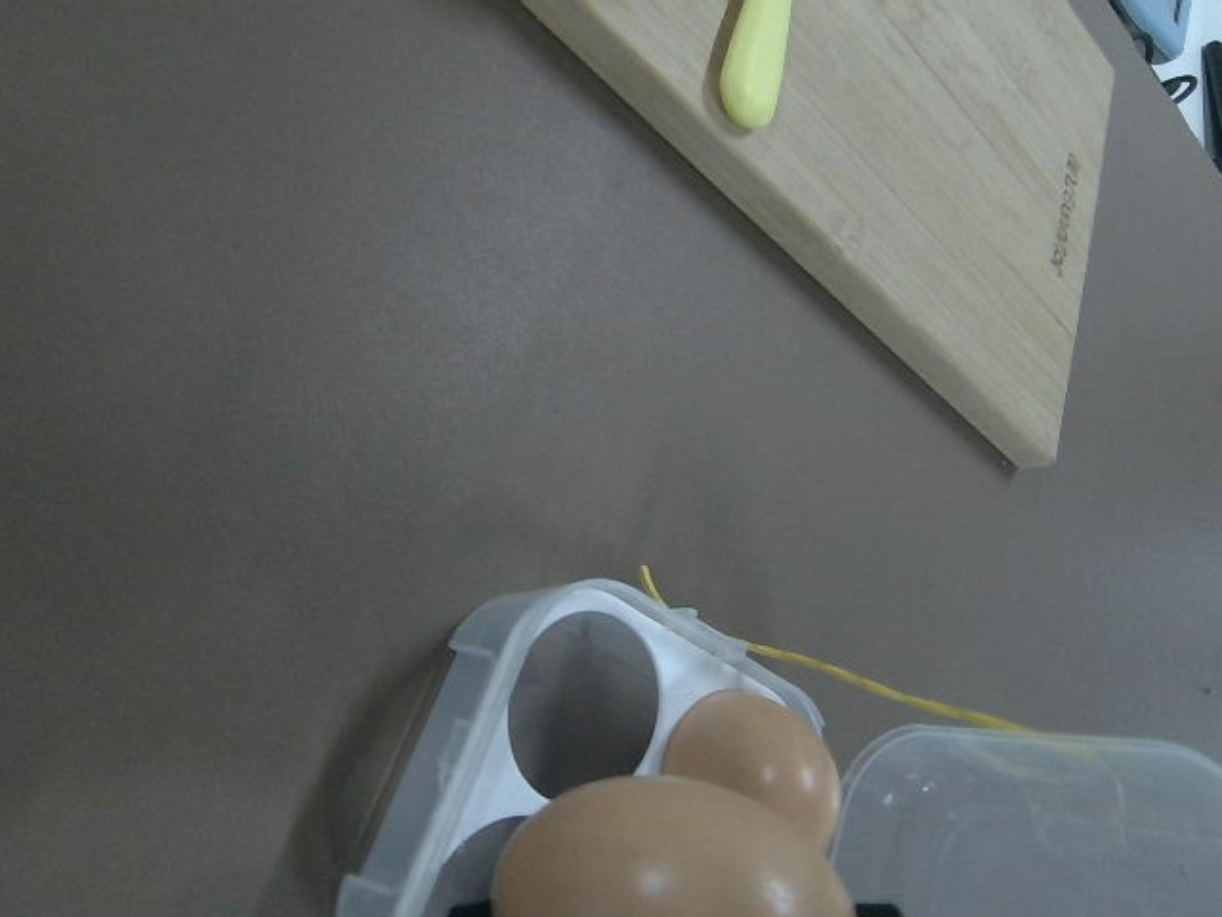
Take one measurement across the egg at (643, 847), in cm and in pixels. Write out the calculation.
True span ~ 5.1 cm
Edges: (506, 847), (806, 847)
Apparent span = 806 - 506 = 300 px
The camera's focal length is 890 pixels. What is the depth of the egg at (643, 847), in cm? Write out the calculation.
Depth = focal length * true span / apparent span = 890 * 5.1 / 300 = 15.1 cm
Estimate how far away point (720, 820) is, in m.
0.15
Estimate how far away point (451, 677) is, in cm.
21.0
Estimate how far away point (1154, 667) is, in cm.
43.4
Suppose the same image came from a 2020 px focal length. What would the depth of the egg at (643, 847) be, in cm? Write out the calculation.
Depth = focal length * true span / apparent span = 2020 * 5.1 / 300 = 34.3 cm
